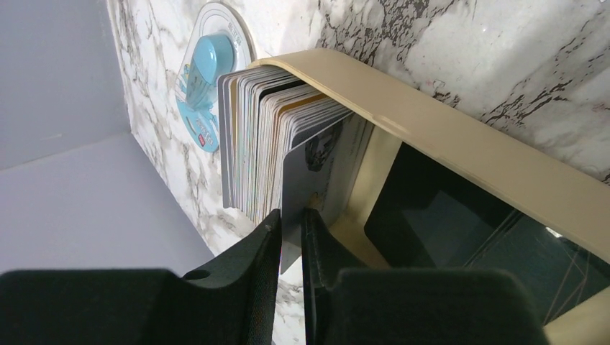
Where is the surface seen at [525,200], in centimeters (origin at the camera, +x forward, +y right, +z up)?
(8.6, 6.1, -0.7)

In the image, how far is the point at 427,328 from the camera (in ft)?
0.099

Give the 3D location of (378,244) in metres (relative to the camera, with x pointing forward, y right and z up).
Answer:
(0.186, 0.042, -0.040)

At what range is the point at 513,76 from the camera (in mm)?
111

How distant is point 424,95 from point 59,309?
0.130m

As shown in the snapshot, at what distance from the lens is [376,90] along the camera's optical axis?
4.85 inches

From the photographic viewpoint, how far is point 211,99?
0.267m

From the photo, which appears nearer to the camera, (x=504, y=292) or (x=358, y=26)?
(x=504, y=292)

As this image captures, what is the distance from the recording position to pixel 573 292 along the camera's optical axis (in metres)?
0.118

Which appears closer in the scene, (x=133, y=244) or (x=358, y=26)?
(x=358, y=26)

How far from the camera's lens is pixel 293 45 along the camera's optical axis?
180 millimetres

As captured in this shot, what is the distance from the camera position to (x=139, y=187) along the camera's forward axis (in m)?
0.532

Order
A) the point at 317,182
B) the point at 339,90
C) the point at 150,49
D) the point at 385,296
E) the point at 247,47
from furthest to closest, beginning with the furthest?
the point at 150,49, the point at 247,47, the point at 317,182, the point at 339,90, the point at 385,296

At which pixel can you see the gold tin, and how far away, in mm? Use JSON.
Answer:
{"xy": [460, 147], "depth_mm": 101}

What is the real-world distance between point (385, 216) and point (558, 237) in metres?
0.078

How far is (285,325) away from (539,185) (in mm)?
357

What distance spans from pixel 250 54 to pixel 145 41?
0.195 meters

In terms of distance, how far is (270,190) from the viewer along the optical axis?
0.146 m
